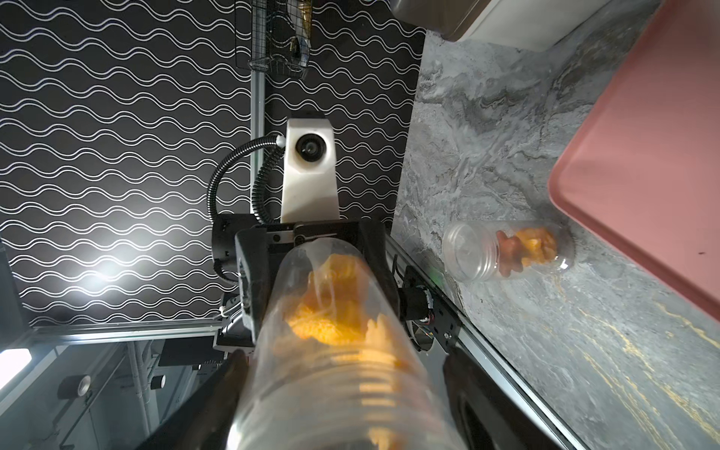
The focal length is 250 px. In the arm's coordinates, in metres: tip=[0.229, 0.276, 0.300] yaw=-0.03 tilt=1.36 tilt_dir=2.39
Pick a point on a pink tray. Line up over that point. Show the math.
Pink tray: at (633, 182)
Spot straight below the gripper: right of the image
Offset right in the image ≈ -0.039 m
Offset up in the image ≈ 0.117 m
Image right, in the arm's axes = (cos(yaw), sin(yaw)) = (cos(-0.03), sin(-0.03)) = (1.000, -0.030)
Image up, in the arm's axes = (-sin(yaw), cos(yaw)) = (0.030, 1.000)
Move = offset right × image right + offset up × image up = -0.039 × (1.000, -0.030) + 0.117 × (0.030, 1.000) = (-0.035, 0.118) m
Target = tip + move = (0.229, 0.276) + (-0.035, 0.118) = (0.194, 0.394) m
Distance to move = √((-0.035)² + 0.118²) = 0.123 m
Lined up to begin with (within 0.02 m)? 0.123 ≥ 0.02, so no
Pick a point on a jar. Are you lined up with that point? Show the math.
Jar: at (488, 249)
Spot straight below the gripper: right of the image
Offset right in the image ≈ -0.107 m
Offset up in the image ≈ 0.063 m
Image right, in the arm's axes = (cos(yaw), sin(yaw)) = (cos(-0.03), sin(-0.03)) = (1.000, -0.030)
Image up, in the arm's axes = (-sin(yaw), cos(yaw)) = (0.030, 1.000)
Move = offset right × image right + offset up × image up = -0.107 × (1.000, -0.030) + 0.063 × (0.030, 1.000) = (-0.105, 0.066) m
Target = tip + move = (0.229, 0.276) + (-0.105, 0.066) = (0.124, 0.342) m
Distance to move = √((-0.105)² + 0.066²) = 0.124 m
Lined up (within 0.02 m)? 0.124 ≥ 0.02, so no
